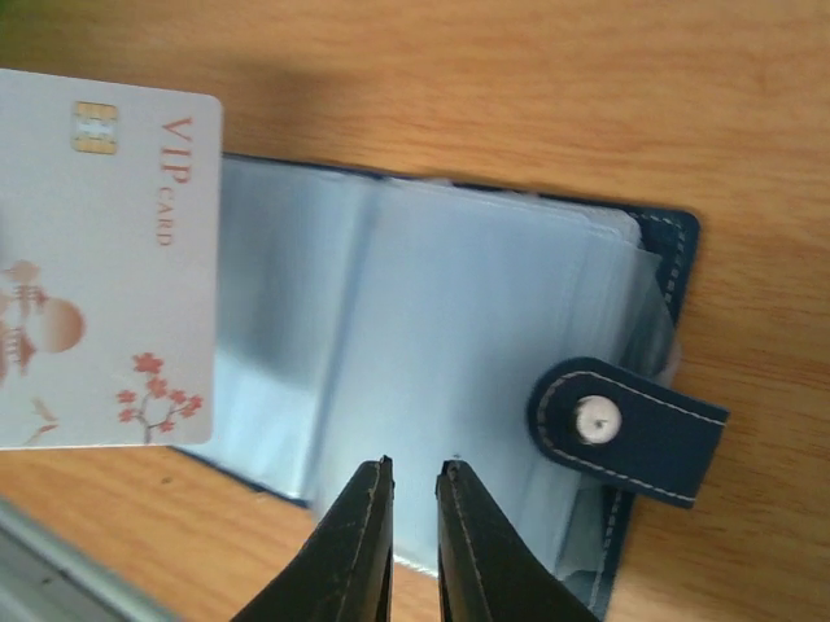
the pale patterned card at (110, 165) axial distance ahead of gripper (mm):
47
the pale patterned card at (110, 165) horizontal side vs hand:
left
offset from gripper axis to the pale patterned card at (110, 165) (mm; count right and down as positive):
(-70, -51)
